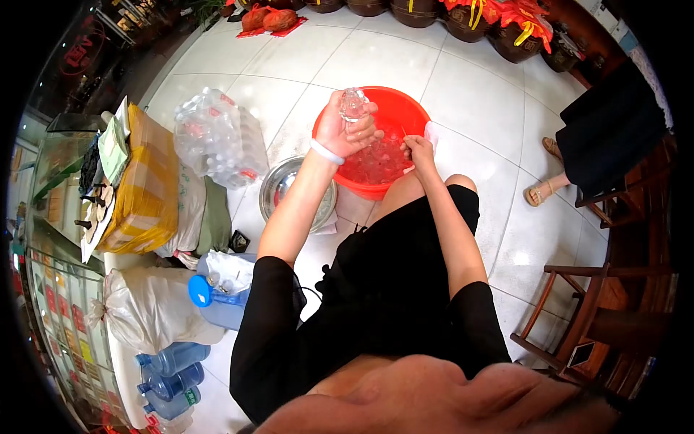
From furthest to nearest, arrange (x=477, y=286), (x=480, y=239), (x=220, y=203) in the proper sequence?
1. (x=220, y=203)
2. (x=480, y=239)
3. (x=477, y=286)

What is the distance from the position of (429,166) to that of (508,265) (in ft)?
2.31

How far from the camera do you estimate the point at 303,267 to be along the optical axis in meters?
0.88

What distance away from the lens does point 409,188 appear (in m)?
0.48

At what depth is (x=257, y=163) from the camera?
3.011 ft

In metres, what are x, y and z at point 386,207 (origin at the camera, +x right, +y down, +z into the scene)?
(0.097, -0.022, 0.521)

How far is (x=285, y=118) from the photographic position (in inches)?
39.79

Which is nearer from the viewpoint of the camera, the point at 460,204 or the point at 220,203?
the point at 460,204

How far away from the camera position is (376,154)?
0.79 metres

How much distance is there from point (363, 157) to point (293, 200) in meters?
0.53

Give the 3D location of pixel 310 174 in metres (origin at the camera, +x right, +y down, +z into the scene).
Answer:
(-0.054, -0.065, 0.335)

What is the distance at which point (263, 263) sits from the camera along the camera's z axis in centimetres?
35.2

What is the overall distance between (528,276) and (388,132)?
0.90m

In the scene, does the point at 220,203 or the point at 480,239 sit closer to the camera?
the point at 480,239

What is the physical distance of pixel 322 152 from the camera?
321 mm

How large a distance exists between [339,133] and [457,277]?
30.8cm

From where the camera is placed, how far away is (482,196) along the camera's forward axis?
811mm

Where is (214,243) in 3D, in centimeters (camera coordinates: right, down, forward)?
(-55.2, 11.2, 81.4)

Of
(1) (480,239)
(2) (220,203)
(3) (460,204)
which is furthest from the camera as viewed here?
(2) (220,203)

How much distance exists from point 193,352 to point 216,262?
602mm

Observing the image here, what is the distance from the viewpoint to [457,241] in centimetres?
36.3

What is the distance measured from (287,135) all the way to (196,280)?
0.77 m

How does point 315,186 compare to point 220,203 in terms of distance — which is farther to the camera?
point 220,203
